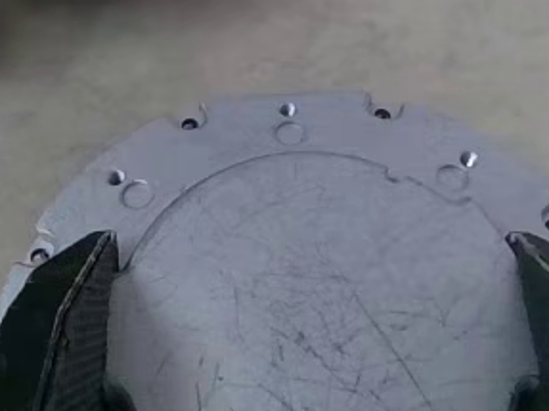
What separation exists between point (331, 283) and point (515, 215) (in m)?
0.03

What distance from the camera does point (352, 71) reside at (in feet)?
0.55

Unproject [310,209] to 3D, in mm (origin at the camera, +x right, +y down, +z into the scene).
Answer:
(5, 0, 111)

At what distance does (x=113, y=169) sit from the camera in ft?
0.39

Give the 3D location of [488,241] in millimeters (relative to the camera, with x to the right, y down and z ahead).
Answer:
(30, 5, 108)

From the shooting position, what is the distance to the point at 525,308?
103 millimetres

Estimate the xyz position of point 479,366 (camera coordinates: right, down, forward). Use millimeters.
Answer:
(26, 20, 99)

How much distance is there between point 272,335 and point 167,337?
0.01 meters

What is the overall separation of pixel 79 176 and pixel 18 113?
6.1cm

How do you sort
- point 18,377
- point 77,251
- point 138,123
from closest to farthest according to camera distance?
point 18,377 < point 77,251 < point 138,123

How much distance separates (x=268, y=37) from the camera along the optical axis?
17.5cm

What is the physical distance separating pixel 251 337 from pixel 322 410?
1.3 cm

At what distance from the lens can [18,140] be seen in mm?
166

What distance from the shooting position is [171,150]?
4.72 inches

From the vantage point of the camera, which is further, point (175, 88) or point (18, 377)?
point (175, 88)

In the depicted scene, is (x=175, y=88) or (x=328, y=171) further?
(x=175, y=88)

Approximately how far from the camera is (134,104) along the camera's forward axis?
168mm

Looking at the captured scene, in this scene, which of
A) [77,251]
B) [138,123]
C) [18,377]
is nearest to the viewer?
[18,377]

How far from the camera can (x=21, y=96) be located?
0.565 ft

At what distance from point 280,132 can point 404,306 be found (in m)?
0.04

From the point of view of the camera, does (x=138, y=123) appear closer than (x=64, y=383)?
No

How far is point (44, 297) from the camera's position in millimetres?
88

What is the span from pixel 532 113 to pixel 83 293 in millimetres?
102
